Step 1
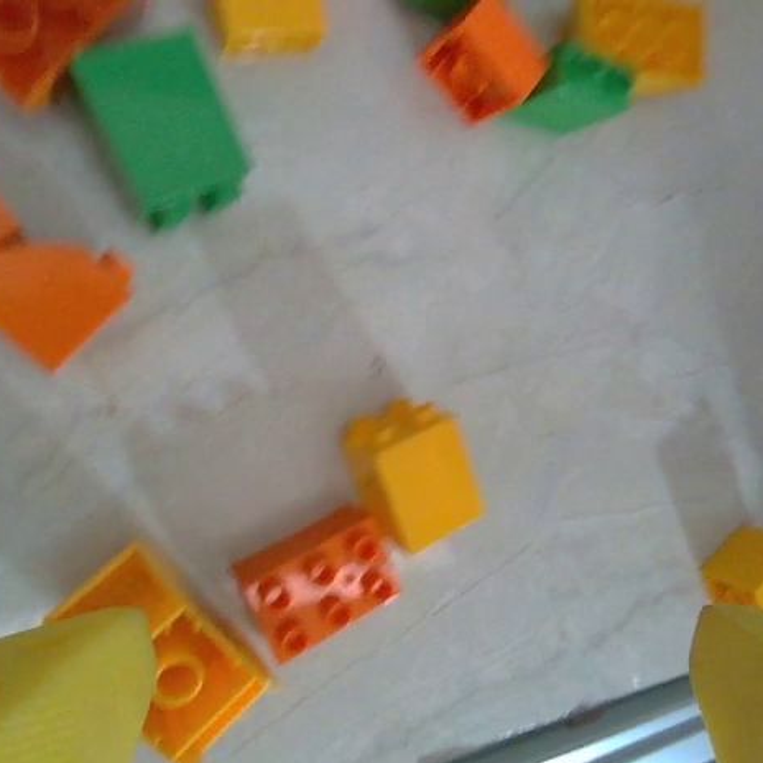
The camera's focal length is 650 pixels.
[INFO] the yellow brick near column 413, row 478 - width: 0.04 metres
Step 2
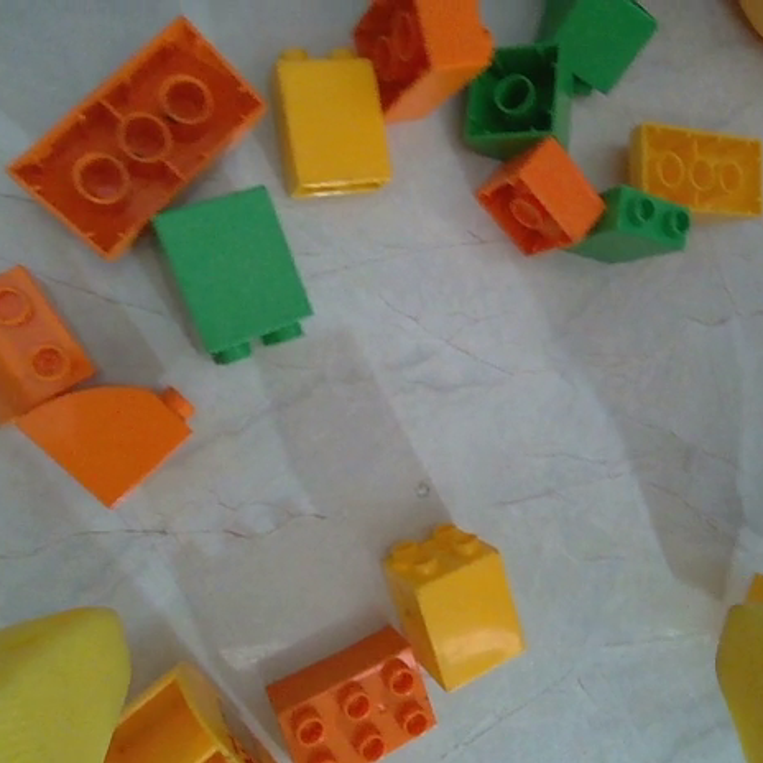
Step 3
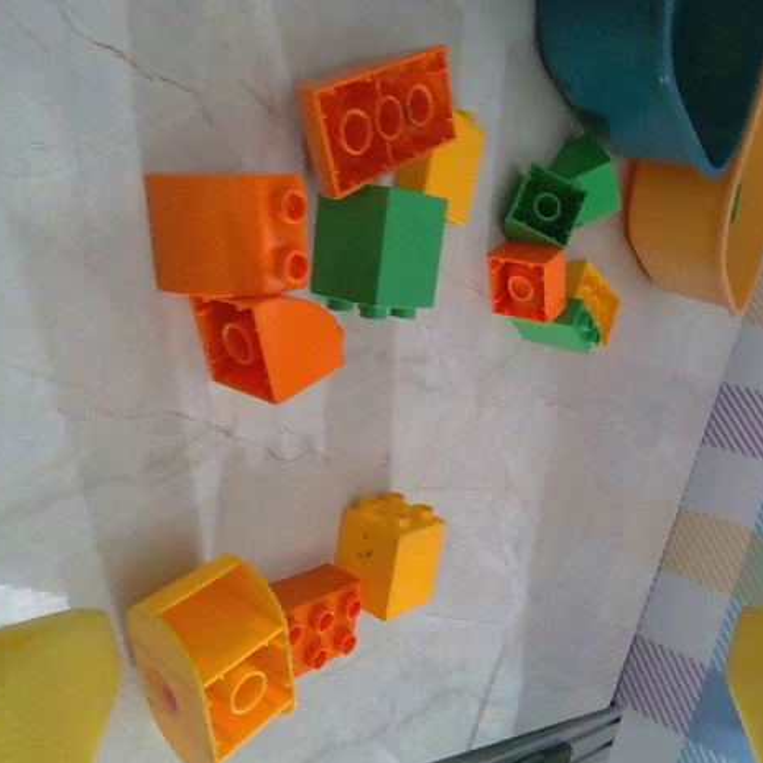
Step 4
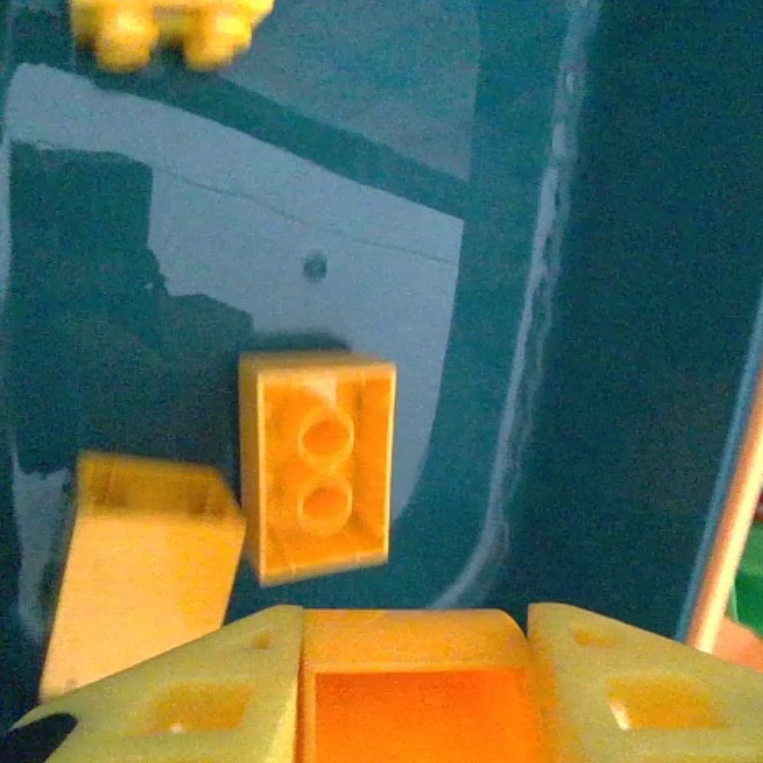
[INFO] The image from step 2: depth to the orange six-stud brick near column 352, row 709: 0.21 metres
